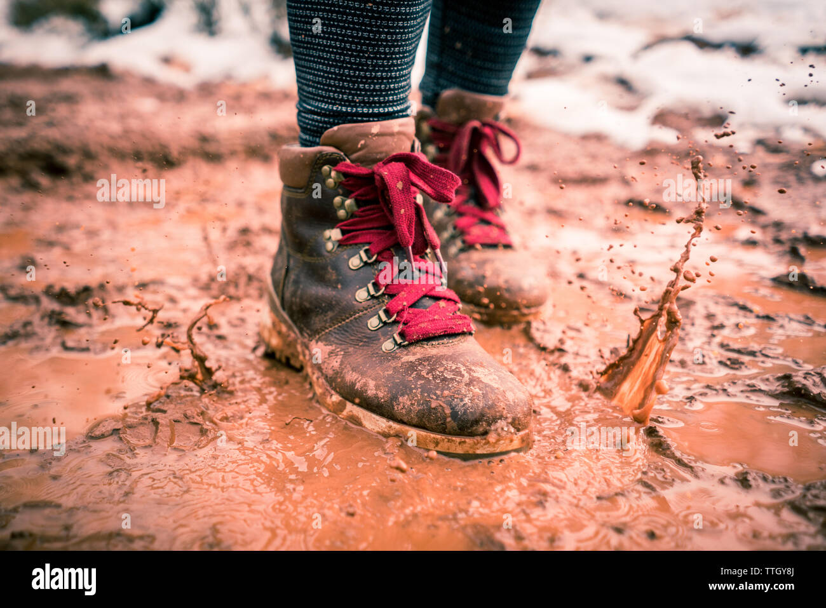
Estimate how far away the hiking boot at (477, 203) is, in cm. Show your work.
Opposite edges: (458, 90), (505, 325)
Actual size ≈ 19.7 cm
Size in pixels = √((505 - 458)² + (325 - 90)²) = 240 px
Focal length ≈ 720 px
Depth = focal length · actual size / size in pixels = 720 · 19.7 / 240 = 59.1 cm
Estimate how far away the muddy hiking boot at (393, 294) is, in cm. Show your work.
Opposite edges: (345, 124), (454, 455)
Actual size ≈ 21.6 cm
Size in pixels = √((454 - 345)² + (455 - 124)²) = 348 px
Depth = focal length · actual size / size in pixels = 720 · 21.6 / 348 = 44.7 cm
